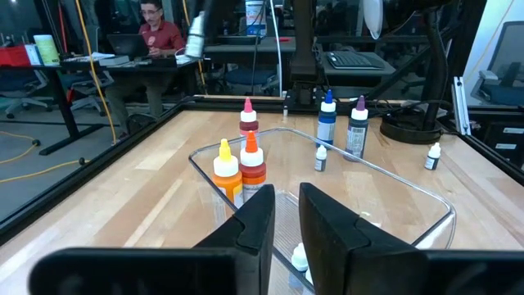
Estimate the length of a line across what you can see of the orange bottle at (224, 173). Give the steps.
Real size ≈ 3.1 cm
Opposite edges: (213, 174), (240, 172)
Apparent size = √((240 − 213)² + (174 − 172)²) = 27 px
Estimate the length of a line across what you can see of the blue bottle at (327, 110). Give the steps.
Real size ≈ 10.2 cm
Opposite edges: (324, 141), (330, 89)
Apparent size = √((330 − 324)² + (141 − 89)²) = 52 px
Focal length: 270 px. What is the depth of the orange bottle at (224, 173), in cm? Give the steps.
Depth = focal length × real size / apparent size = 270 × 3.1 / 27 = 31.0 cm
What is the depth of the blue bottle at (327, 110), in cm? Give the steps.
Depth = focal length × real size / apparent size = 270 × 10.2 / 52 = 53.0 cm
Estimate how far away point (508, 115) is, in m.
0.628
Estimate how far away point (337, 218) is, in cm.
7.3
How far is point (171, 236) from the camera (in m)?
0.327
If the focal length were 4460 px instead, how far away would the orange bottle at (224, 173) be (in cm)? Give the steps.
Depth = focal length × real size / apparent size = 4460 × 3.1 / 27 = 512.1 cm
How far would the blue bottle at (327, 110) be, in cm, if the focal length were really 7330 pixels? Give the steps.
Depth = focal length × real size / apparent size = 7330 × 10.2 / 52 = 1437.8 cm
